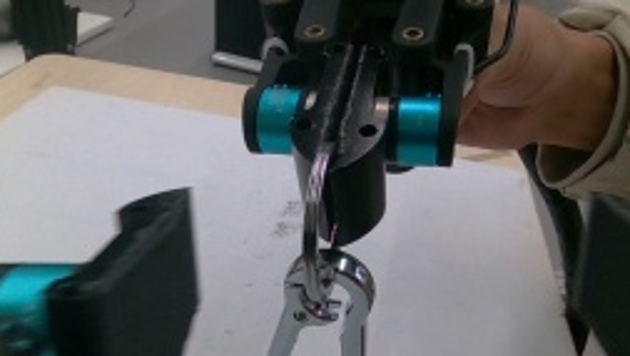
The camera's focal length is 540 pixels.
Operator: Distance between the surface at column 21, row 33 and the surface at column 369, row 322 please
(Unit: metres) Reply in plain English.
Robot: Straight-line distance, the surface at column 21, row 33 to the surface at column 369, row 322: 1.279 m.
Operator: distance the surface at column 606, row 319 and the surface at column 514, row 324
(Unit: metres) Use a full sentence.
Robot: The surface at column 514, row 324 lies at a distance from the surface at column 606, row 319 of about 0.299 m.
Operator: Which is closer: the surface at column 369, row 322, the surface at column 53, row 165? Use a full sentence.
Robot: Weighing the surface at column 369, row 322 against the surface at column 53, row 165 for camera distance, the nearer is the surface at column 369, row 322.
